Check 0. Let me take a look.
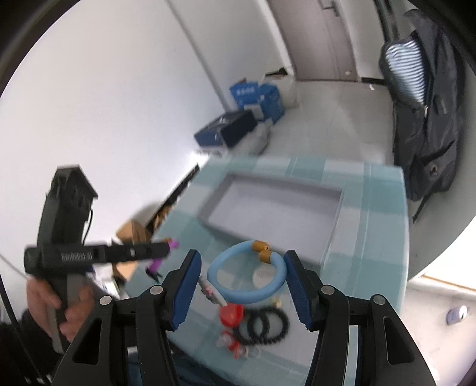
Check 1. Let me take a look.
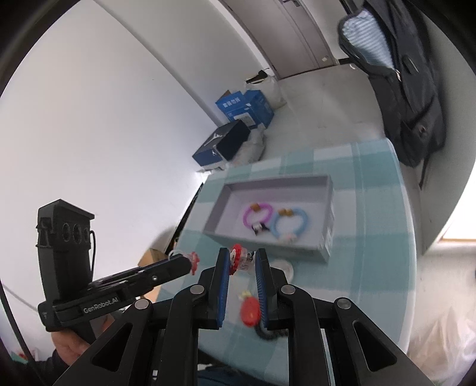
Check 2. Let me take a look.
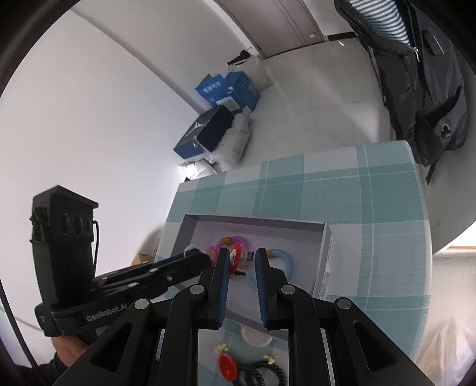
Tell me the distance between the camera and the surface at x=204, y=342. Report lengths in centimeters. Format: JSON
{"value_cm": 20.2}
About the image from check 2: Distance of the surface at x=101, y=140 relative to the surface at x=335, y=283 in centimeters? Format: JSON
{"value_cm": 109.7}
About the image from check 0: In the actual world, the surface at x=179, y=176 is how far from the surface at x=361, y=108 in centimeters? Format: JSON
{"value_cm": 150.5}
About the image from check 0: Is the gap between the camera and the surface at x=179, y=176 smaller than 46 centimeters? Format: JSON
{"value": false}
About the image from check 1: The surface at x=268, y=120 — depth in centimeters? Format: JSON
{"value_cm": 136.9}
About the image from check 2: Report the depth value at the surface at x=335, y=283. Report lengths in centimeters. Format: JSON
{"value_cm": 15.4}
